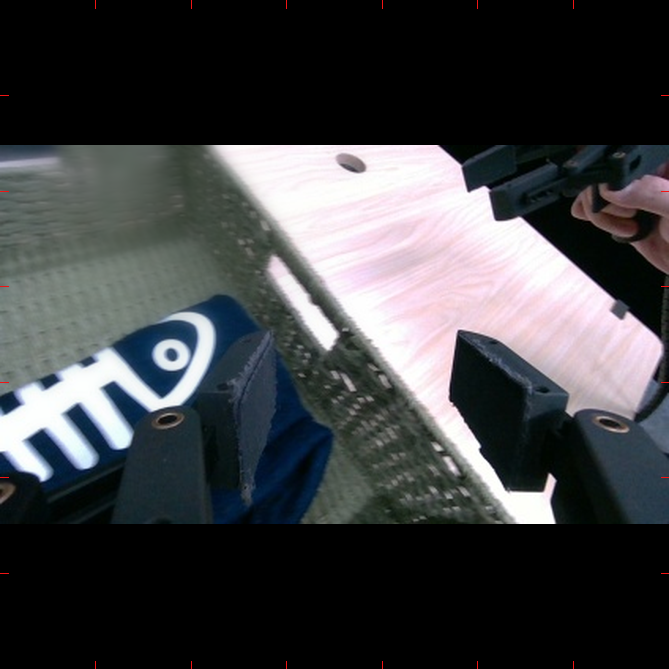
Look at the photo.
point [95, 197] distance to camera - 29.3 cm
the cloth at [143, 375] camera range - 20.4 cm
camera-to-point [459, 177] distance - 62.0 cm
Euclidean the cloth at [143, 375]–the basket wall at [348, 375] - 12.6 cm
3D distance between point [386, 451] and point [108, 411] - 17.0 cm
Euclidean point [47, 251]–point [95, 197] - 6.2 cm
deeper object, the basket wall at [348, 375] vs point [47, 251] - Point [47, 251]
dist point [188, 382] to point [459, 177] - 60.5 cm
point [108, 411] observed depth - 18.8 cm
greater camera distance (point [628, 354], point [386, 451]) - Point [628, 354]
